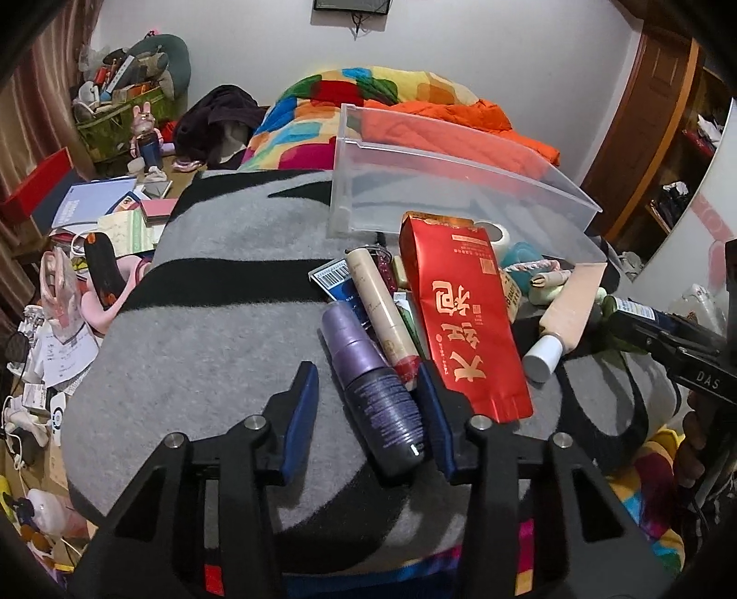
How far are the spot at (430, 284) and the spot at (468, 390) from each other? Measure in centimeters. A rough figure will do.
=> 6 centimeters
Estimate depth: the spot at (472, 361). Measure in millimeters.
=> 125 millimeters
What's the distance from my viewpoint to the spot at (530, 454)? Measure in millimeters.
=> 63 millimeters
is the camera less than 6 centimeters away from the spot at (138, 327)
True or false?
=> False
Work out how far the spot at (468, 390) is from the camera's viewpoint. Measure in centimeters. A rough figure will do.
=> 11 centimeters
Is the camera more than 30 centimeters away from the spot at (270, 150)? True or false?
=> True
